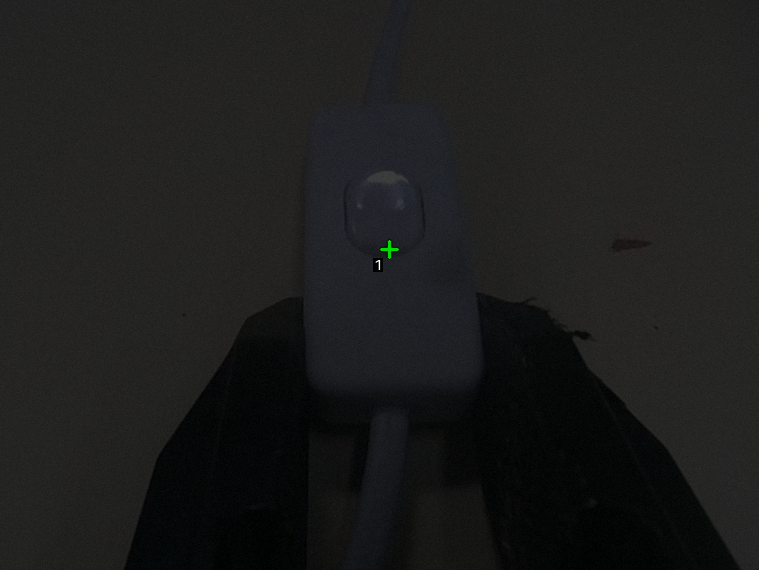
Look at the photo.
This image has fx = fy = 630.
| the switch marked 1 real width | 1.1 cm |
